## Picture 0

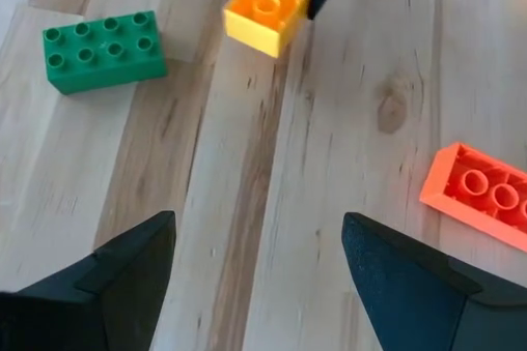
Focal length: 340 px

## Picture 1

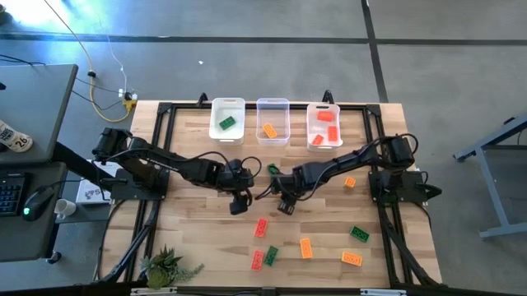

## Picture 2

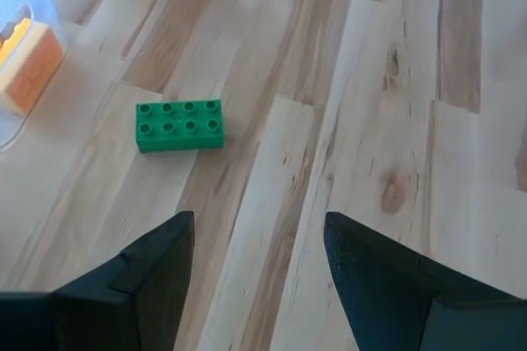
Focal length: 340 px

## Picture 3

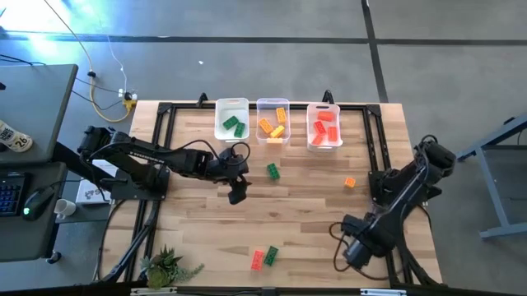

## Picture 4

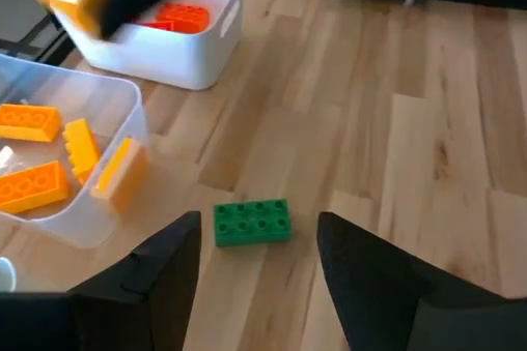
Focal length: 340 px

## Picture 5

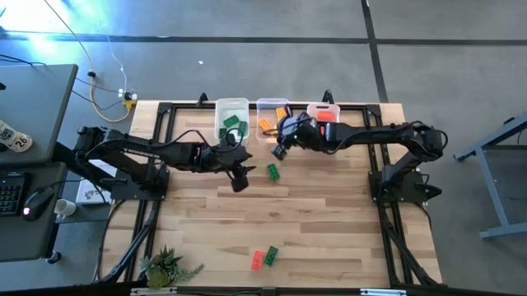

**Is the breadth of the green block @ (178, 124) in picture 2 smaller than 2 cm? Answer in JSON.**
{"value": false}

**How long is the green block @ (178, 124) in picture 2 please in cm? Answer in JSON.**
{"value_cm": 6.5}

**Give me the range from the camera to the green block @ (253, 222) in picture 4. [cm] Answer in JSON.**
{"value_cm": 28.2}

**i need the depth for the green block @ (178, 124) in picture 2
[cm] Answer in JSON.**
{"value_cm": 24.8}

